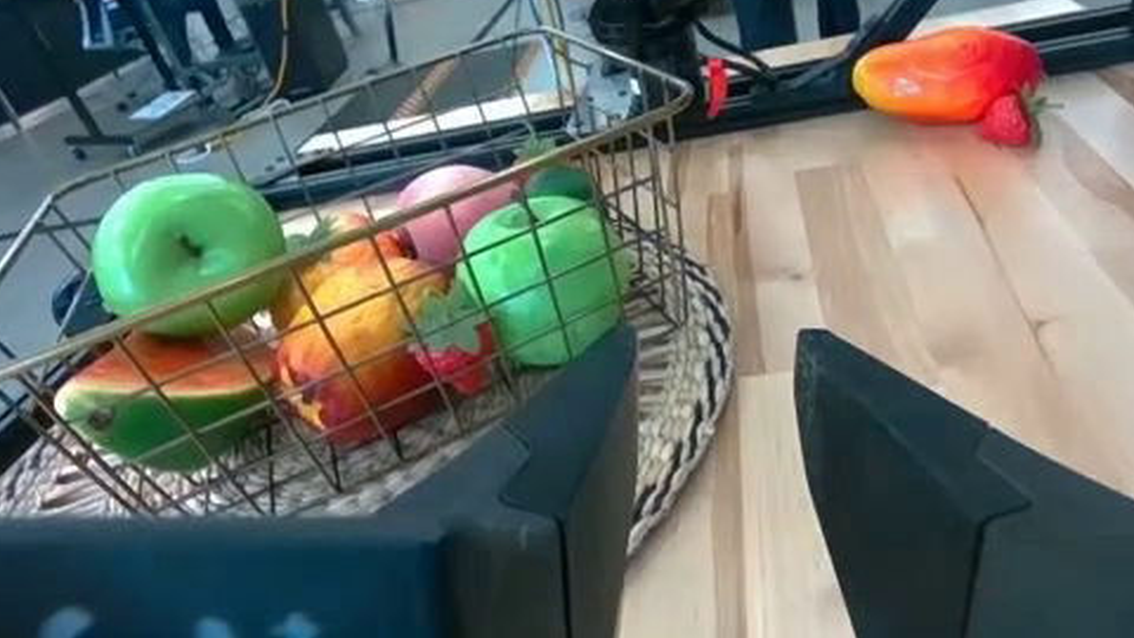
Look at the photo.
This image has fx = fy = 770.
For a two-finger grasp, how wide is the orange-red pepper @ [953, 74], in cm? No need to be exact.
6 centimeters

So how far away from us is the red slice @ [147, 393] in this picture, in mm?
299 millimeters

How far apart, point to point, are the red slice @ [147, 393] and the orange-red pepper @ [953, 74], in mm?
473 millimeters

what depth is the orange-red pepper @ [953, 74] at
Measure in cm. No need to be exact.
50 centimeters

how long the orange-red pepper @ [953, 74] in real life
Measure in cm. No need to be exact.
12 centimeters

